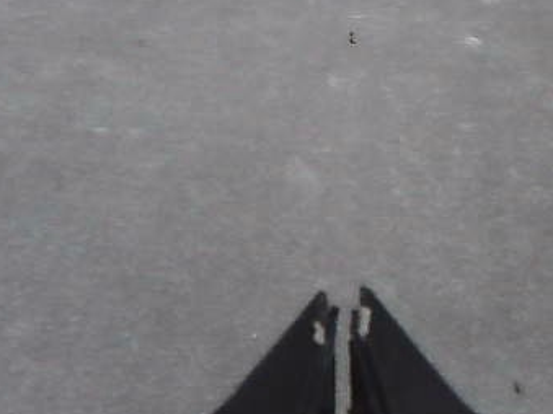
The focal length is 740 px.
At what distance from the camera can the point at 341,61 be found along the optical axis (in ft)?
1.407

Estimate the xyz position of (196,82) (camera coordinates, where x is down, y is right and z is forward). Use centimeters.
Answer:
(-6.8, -4.3, 40.4)

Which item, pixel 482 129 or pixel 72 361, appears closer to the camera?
pixel 72 361

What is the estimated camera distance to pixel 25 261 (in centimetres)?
29.3

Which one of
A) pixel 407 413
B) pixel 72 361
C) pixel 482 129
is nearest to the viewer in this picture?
pixel 407 413

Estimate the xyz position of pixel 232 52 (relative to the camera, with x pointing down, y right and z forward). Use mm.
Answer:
(-90, -26, 432)

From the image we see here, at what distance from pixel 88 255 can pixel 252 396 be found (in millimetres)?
217

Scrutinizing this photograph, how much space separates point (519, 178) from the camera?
343mm

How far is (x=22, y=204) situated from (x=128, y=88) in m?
0.102

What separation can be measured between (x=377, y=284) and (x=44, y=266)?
4.95 inches

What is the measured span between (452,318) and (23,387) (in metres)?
0.147

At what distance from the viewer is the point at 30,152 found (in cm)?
34.9

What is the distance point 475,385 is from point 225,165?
15.2 centimetres

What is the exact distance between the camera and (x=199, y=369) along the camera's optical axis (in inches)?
10.08

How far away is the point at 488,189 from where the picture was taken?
336mm

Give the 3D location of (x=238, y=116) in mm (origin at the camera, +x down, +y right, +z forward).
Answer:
(-46, -19, 378)

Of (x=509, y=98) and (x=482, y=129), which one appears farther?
(x=509, y=98)

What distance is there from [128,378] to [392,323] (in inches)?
6.33

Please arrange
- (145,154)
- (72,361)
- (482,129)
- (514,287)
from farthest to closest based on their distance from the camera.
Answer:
(482,129) > (145,154) > (514,287) > (72,361)

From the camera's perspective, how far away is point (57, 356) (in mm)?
260

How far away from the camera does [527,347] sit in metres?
0.265

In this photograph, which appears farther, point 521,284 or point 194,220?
point 194,220

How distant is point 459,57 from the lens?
438 millimetres
